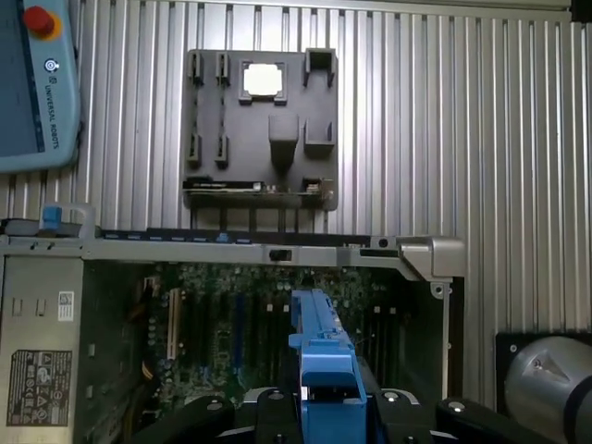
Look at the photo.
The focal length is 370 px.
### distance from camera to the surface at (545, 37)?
about 52.8 centimetres

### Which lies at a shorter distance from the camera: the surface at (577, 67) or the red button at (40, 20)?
the red button at (40, 20)

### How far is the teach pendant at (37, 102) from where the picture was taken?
about 45.2 centimetres

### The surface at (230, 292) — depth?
about 47.0 centimetres

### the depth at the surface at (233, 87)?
about 48.5 centimetres

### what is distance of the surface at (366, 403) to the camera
about 10.0 centimetres

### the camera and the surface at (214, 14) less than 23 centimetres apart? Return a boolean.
false

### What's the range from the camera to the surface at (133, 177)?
about 48.0 centimetres

